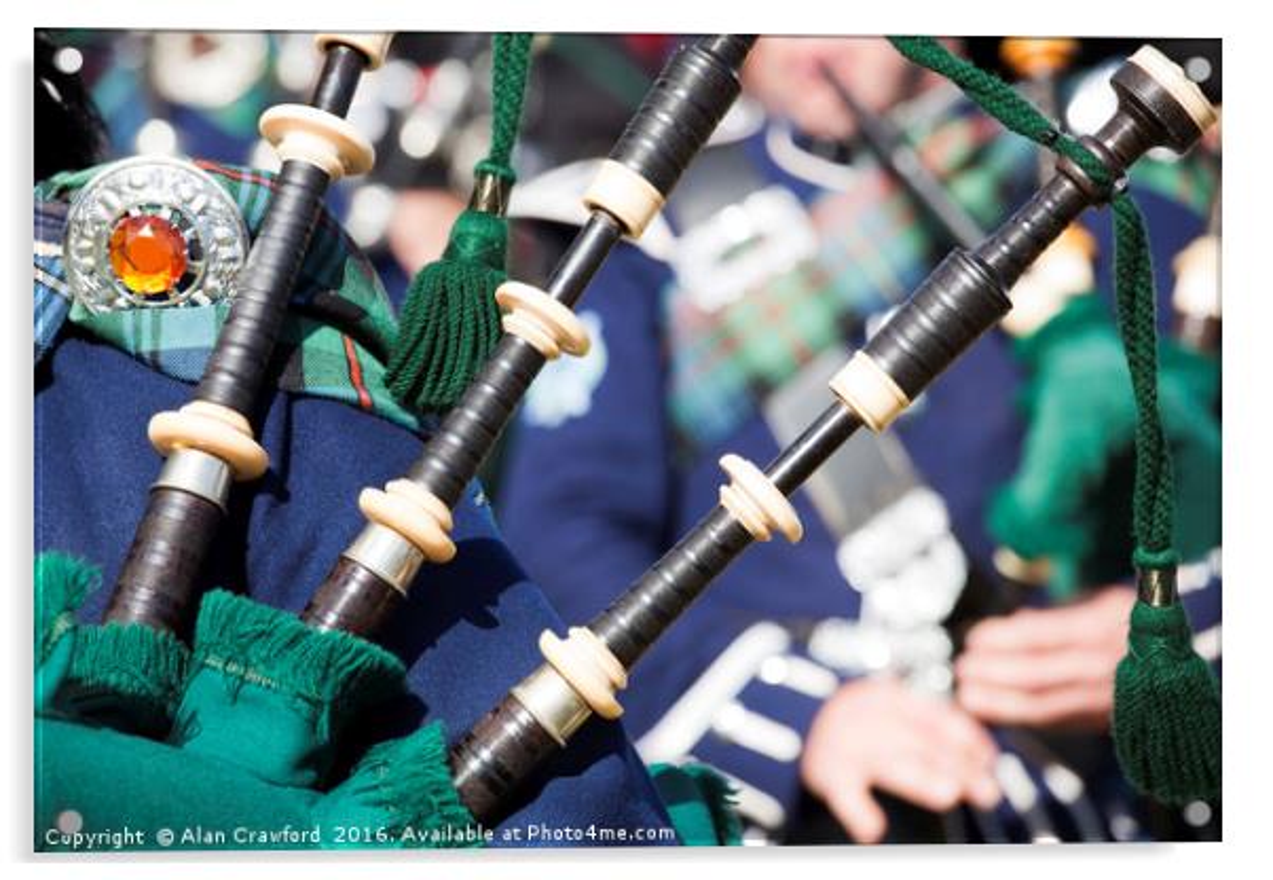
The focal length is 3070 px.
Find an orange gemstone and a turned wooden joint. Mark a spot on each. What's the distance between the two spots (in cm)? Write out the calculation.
Orange gemstone: at (146, 254), depth ≈ 142.0 cm
Turned wooden joint: at (210, 436), depth ≈ 134.3 cm
Difference across the image ≈ 9.3 cm
Depth difference = 142.0 - 134.3 = 7.7 cm
Total distance = √(difference across the image² + depth difference²) = √(9.3² + 7.7²) = 12.1 cm
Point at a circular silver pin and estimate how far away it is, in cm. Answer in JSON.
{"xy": [153, 237], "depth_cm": 142.0}
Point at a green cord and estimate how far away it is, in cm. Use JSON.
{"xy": [1123, 286], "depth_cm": 152.6}
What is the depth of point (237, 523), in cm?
137.8
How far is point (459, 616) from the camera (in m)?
1.409
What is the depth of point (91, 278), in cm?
140.4
